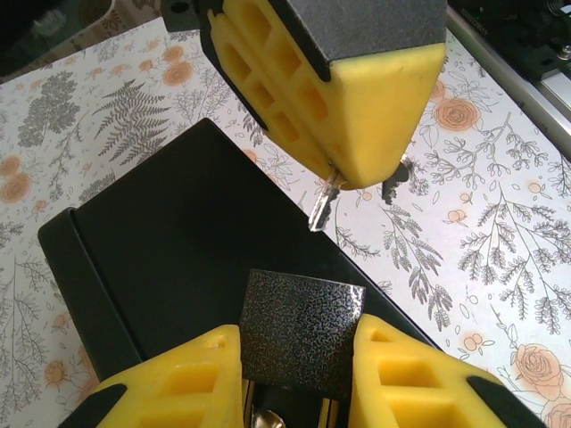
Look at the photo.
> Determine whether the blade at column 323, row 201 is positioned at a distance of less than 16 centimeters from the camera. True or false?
True
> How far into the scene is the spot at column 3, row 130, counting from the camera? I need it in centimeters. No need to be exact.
46 centimeters
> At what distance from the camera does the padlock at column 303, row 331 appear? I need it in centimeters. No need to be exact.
9 centimeters
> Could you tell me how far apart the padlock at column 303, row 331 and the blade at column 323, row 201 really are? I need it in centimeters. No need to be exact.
3 centimeters
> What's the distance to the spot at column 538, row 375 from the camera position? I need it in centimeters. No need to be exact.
23 centimeters
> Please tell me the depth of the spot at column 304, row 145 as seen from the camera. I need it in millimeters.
106 millimeters
